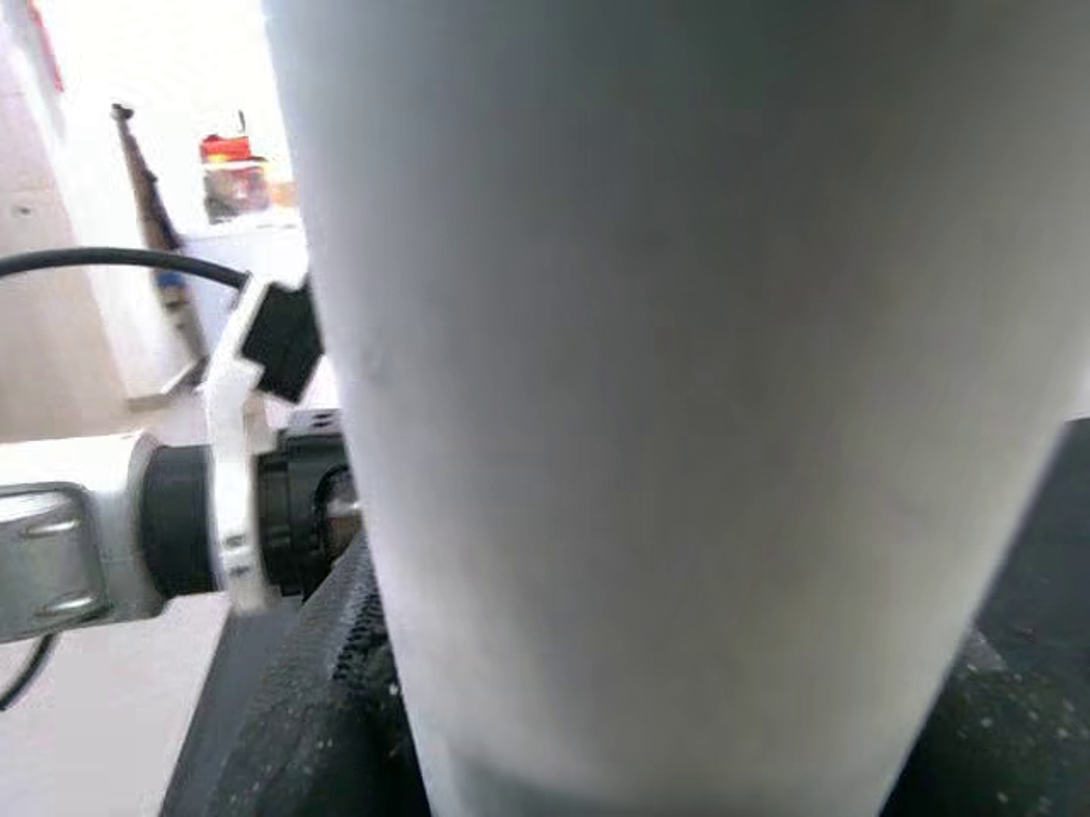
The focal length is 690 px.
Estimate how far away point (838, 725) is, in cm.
6.0
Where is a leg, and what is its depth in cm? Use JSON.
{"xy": [680, 390], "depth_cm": 4.4}
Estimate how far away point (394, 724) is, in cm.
6.6
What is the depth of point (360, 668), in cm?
6.6
